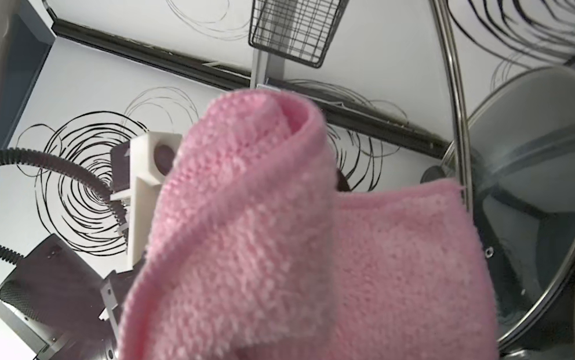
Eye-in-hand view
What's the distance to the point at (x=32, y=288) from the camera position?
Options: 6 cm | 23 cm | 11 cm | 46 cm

23 cm

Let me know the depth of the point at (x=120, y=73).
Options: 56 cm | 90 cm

90 cm

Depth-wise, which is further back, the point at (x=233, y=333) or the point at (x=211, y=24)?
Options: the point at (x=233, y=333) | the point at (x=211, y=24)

the point at (x=211, y=24)

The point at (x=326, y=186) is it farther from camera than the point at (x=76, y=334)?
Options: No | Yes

No

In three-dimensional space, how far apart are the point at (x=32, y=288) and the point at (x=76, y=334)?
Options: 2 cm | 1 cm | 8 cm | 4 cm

4 cm

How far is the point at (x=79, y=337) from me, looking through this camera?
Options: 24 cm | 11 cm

24 cm

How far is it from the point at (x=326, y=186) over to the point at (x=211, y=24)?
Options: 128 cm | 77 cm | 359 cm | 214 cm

77 cm

